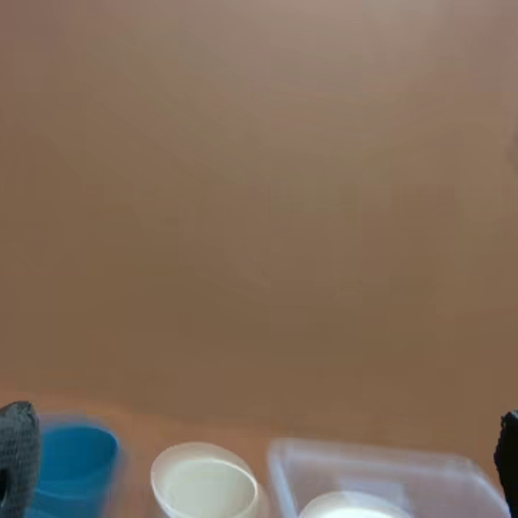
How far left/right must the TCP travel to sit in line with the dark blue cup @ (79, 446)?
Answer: 17.6 cm to the left, roughly.
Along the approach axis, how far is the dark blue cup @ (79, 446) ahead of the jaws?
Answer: 23.4 cm from the fingertips.
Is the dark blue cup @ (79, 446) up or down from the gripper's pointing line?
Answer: It's down in the gripper's frame.
